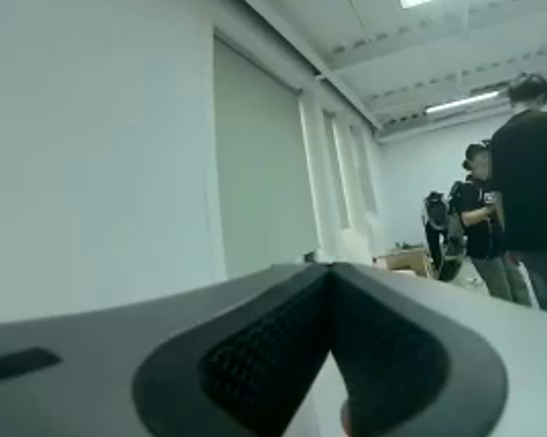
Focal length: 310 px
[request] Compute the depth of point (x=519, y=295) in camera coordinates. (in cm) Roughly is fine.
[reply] Depth: 201 cm.
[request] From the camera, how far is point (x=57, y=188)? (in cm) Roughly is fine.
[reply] I'd estimate 89 cm.
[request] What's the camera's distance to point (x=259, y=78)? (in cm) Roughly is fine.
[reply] It's 238 cm away.
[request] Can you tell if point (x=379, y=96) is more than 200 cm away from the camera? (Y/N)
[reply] Y.
